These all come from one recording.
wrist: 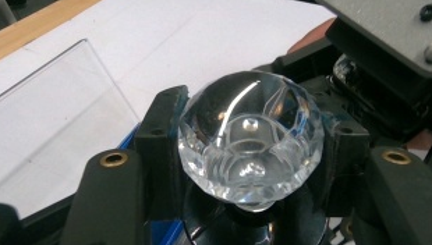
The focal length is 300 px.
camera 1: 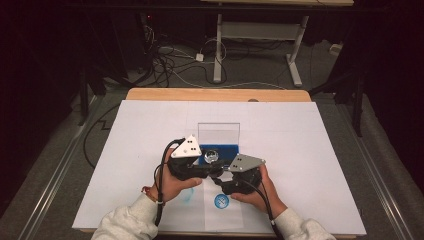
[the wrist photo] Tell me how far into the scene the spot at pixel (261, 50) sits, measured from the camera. 0.378 m
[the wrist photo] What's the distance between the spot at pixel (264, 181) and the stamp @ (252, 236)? 0.023 m
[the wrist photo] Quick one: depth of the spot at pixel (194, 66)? 0.356 m
